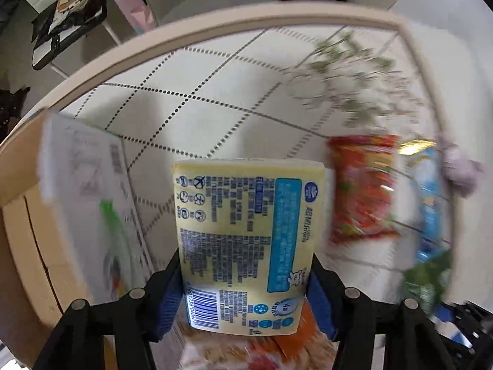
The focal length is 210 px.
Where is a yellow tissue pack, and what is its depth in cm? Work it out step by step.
Position in the image: (241, 247)
Edge pixels: (178, 246), (313, 248)
Size in pixels = √((313 - 178)² + (248 - 246)²) = 135 px
Actual size ≈ 6.0 cm
Distance = focal length × actual size / size in pixels = 210 × 6.0 / 135 = 9.3 cm
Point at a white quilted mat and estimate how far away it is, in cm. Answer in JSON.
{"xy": [207, 121], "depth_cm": 18.6}
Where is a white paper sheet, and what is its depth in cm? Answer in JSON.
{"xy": [81, 180], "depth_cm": 11.6}
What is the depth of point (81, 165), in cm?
11.8
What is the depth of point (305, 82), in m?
0.18
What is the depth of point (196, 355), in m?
0.20
